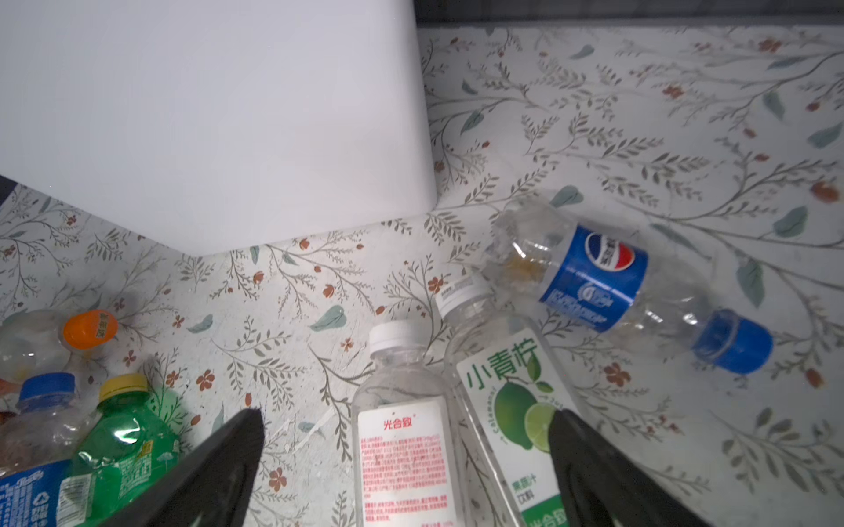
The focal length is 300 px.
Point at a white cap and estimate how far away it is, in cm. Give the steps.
Pixel: (470, 288)
Edges: (437, 304), (486, 282)
Apparent span = sqrt((486 - 437)**2 + (304 - 282)**2) = 54 px
Actual span ~ 3.7 cm
Depth = focal length * actual span / apparent span = 300 * 3.7 / 54 = 20.6 cm
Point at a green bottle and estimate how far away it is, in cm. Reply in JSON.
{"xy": [127, 453], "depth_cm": 22.2}
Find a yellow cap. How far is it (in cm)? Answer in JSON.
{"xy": [127, 383], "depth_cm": 24.8}
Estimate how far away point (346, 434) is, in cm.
22.1
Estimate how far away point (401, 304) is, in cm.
24.9
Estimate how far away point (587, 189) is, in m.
0.252
